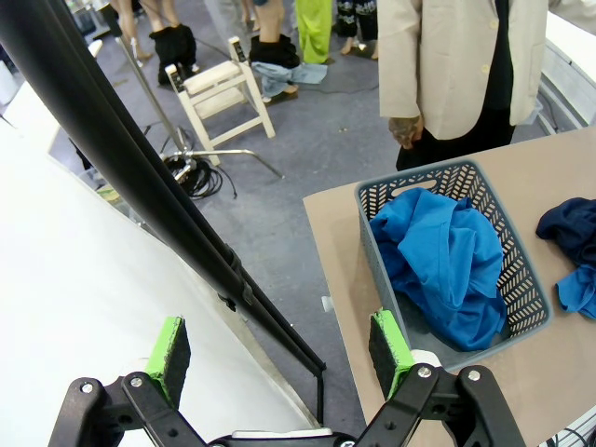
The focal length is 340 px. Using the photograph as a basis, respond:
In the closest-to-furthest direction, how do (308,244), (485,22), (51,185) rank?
(485,22)
(51,185)
(308,244)

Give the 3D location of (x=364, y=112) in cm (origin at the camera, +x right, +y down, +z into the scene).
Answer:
(44.1, -71.9, 195.3)

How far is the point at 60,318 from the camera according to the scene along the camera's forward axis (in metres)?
0.450

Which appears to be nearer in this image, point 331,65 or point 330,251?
point 330,251

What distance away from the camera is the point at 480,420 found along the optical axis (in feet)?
0.246

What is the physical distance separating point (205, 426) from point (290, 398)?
0.718 m

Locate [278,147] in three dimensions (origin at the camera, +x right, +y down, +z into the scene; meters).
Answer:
(-0.078, -0.473, 1.907)

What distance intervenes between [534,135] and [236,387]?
2.193m

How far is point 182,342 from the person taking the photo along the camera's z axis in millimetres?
126

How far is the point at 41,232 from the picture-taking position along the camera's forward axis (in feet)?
1.853

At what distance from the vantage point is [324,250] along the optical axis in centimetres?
59.7

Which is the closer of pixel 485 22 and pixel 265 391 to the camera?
pixel 485 22

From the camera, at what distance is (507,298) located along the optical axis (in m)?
0.467

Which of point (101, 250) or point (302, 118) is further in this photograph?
point (302, 118)

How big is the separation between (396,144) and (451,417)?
6.110 feet

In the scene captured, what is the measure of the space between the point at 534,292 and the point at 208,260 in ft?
1.448

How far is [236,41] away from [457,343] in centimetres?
172.6

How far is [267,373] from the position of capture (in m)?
1.291

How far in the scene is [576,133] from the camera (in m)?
0.644

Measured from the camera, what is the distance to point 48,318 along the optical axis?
0.422 meters

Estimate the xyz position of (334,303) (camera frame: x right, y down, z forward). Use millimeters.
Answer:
(70, 121, 547)

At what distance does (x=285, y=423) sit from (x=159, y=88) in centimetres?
257.5

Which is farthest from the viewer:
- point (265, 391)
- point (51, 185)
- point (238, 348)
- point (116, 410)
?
point (238, 348)
